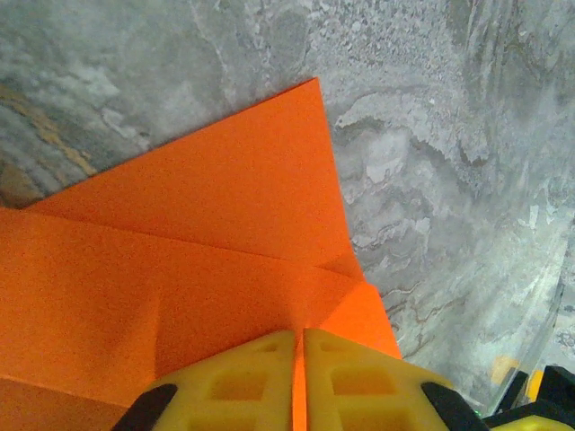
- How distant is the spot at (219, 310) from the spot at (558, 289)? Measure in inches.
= 23.3
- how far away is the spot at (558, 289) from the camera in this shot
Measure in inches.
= 19.8
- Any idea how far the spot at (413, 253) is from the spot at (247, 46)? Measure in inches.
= 4.0
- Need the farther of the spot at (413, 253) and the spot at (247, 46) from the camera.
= spot at (413, 253)
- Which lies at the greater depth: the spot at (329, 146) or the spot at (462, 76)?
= spot at (462, 76)
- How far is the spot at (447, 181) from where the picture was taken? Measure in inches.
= 5.8
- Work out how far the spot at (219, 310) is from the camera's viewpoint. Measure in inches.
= 2.9
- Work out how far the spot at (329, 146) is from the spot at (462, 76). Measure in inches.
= 3.2
